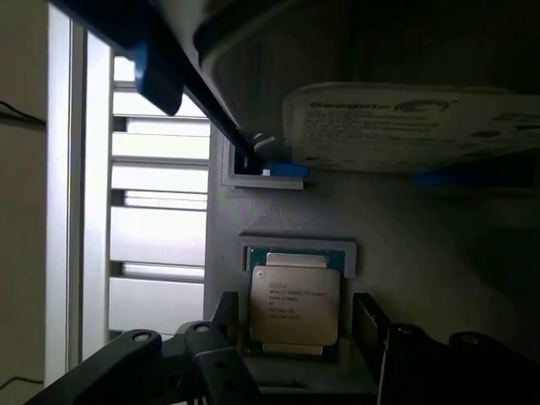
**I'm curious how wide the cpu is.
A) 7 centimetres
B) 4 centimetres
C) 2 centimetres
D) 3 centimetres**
B

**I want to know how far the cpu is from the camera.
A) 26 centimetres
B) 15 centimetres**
B

